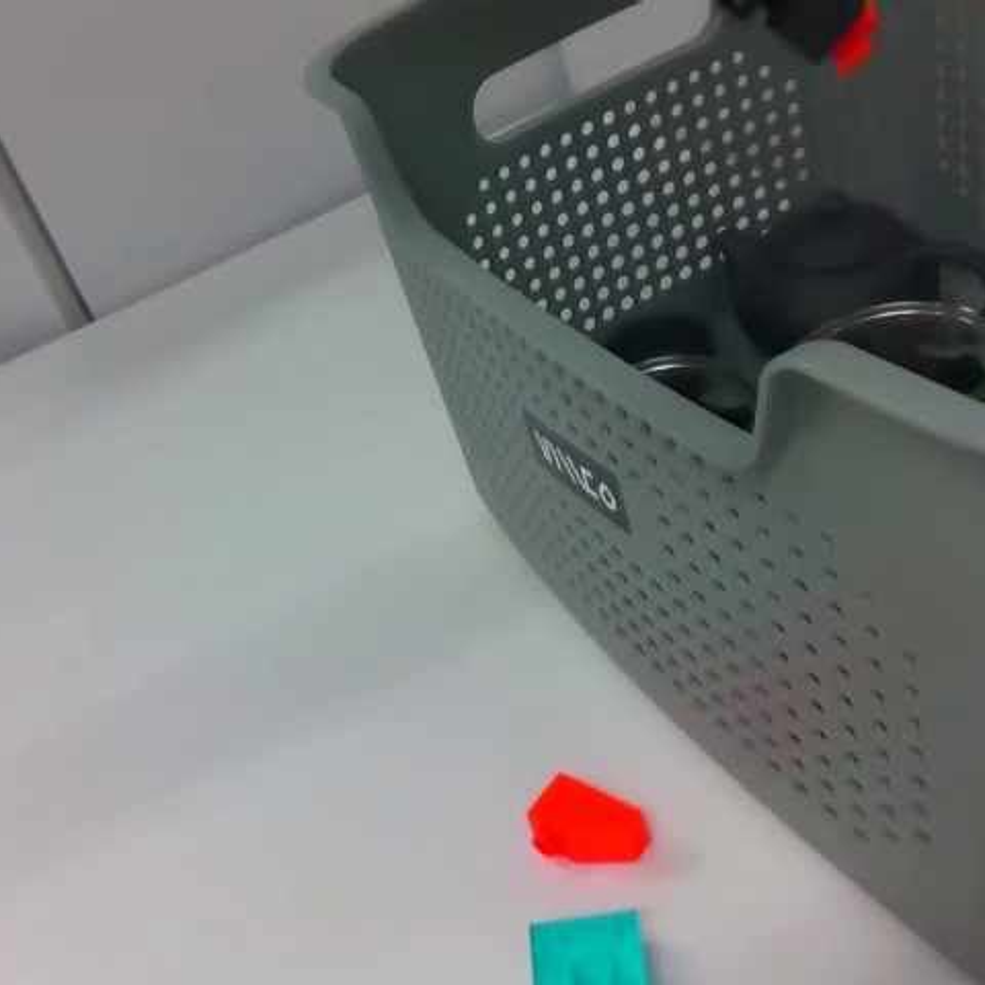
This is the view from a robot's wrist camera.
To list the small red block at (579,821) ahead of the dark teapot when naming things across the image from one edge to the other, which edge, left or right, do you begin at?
left

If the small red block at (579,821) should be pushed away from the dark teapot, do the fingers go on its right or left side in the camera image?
right

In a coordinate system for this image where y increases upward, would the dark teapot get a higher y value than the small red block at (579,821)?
yes

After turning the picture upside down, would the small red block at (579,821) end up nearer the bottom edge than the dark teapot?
no

